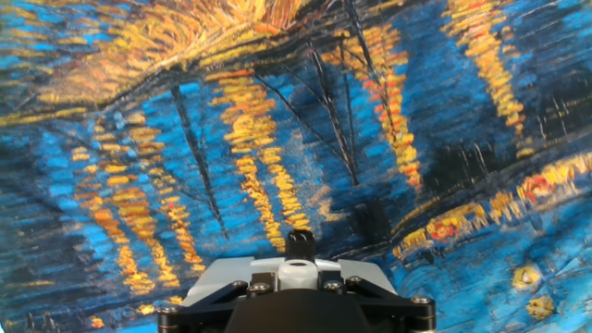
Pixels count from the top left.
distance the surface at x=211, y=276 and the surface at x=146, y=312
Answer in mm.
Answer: 140 mm
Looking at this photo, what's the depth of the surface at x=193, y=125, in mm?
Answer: 495 mm
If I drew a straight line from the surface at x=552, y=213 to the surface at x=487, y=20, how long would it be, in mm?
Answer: 237 mm
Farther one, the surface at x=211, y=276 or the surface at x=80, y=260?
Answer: the surface at x=80, y=260
